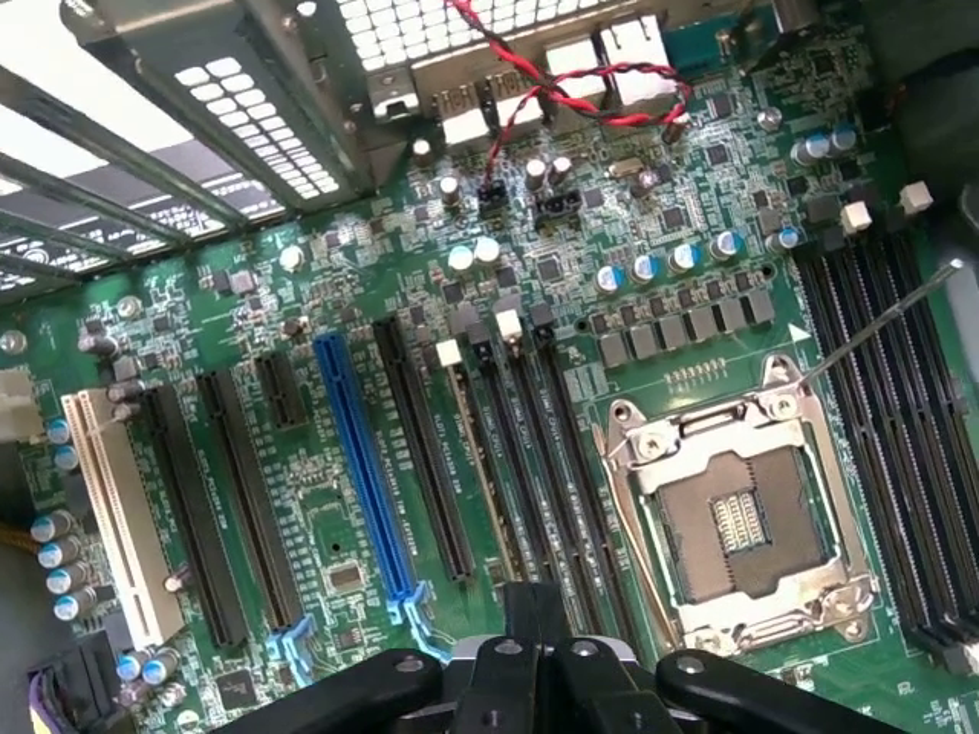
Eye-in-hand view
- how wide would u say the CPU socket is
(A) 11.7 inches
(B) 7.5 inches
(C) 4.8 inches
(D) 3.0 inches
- D
